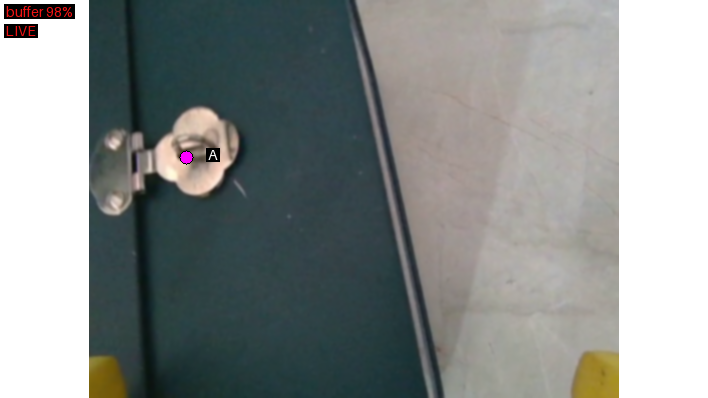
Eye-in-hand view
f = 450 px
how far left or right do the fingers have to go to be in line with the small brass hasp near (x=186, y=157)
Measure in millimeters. left by 38
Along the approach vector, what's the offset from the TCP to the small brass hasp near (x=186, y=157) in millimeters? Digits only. 32
